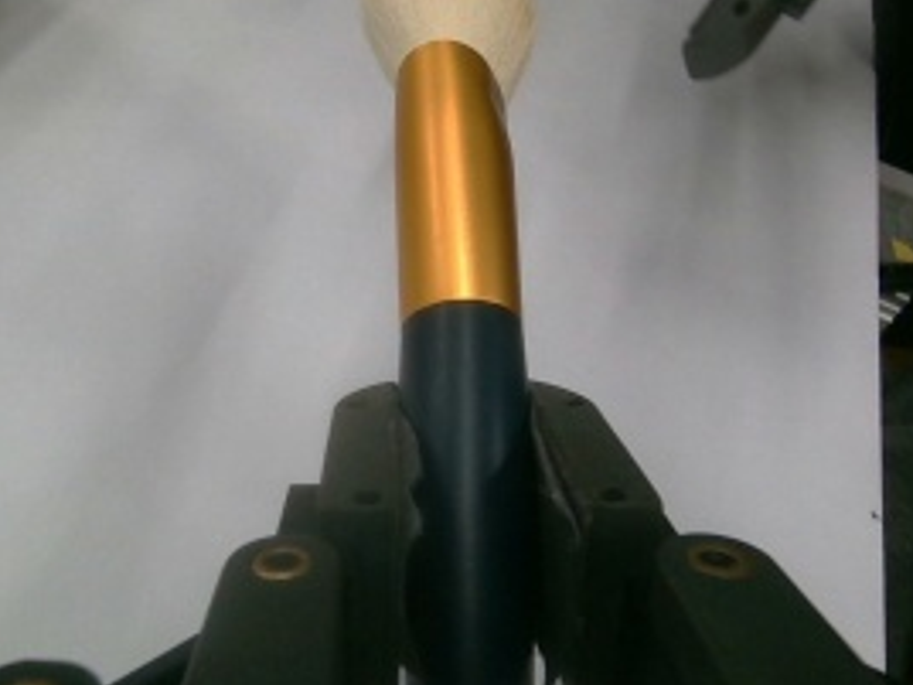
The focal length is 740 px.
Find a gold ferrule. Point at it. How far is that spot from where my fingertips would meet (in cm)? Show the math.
Where the fingertips would meet: at (452, 448), depth: about 11.4 cm
Gold ferrule: at (454, 165), depth: about 9.3 cm
Forward = object depth - fingertip depth = 9.3 - 11.4 = -2.1 cm
Right of the fingertips: about -0.1 cm
Down from the fingertips: about -3.7 cm
Total distance = sqrt(forward^2 + right^2 + down^2) = sqrt((-2.1)^2 + (-0.1)^2 + (-3.7)^2) = 4.3 cm
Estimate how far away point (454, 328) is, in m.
0.09
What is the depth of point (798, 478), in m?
0.20
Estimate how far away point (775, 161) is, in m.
0.27
